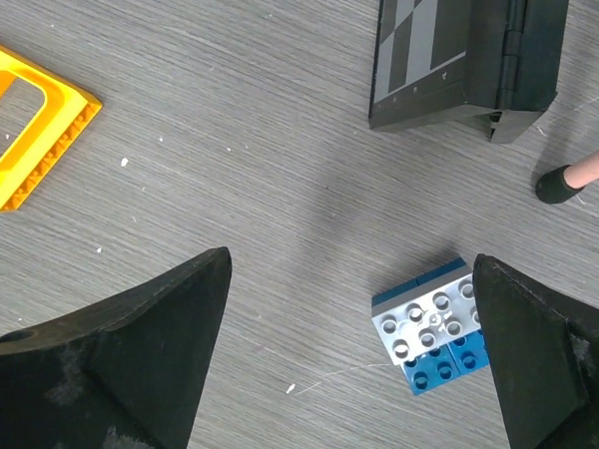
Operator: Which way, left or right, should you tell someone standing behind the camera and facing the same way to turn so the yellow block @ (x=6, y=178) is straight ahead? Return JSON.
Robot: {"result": "left"}
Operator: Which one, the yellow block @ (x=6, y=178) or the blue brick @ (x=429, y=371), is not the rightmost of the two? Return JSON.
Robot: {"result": "the yellow block"}
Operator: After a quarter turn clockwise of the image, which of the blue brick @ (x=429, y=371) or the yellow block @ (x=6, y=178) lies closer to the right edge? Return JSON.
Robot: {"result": "the yellow block"}
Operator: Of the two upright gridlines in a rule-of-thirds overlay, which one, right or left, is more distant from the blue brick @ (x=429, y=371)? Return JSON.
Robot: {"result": "left"}
